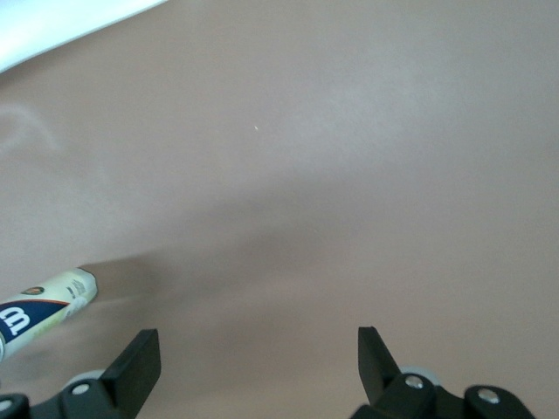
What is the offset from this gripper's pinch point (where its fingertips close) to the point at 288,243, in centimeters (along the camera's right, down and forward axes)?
(2.3, -0.4, 42.6)

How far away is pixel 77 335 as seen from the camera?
25.76 inches

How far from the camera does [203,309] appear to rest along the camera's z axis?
62.3cm

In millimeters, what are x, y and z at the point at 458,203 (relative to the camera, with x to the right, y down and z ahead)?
(292, -12, 556)

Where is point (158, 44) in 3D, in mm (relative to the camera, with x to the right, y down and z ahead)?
(-203, -276, 555)

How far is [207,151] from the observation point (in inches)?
22.70

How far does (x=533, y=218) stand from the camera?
550mm

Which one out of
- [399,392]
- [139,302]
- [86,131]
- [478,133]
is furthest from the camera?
[139,302]

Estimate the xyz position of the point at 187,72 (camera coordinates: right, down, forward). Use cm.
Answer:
(-15.6, -22.9, 55.8)

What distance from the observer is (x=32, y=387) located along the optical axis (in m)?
0.682

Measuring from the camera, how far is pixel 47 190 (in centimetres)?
61.1

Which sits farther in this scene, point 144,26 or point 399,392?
point 144,26

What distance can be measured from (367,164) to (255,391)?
470 millimetres

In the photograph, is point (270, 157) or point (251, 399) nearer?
point (270, 157)

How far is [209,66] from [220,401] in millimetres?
614

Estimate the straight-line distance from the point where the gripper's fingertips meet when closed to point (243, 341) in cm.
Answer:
50.2

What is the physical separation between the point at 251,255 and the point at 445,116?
0.394m

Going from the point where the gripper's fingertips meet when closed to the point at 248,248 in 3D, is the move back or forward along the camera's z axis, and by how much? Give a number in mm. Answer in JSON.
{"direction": "forward", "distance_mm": 434}

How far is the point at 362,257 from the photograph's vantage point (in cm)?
58.3

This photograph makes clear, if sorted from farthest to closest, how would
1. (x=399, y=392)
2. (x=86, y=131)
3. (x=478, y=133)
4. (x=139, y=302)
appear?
(x=139, y=302), (x=86, y=131), (x=478, y=133), (x=399, y=392)

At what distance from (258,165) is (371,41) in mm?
266

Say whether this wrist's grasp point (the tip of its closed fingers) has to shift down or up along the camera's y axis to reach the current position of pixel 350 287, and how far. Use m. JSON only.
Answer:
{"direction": "down", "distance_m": 0.075}

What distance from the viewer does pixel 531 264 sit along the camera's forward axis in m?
0.562

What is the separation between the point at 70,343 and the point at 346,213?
591mm

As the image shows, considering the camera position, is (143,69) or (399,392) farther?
(143,69)

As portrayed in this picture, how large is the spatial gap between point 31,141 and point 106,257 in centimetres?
24.5

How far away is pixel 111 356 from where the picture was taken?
2.150 feet
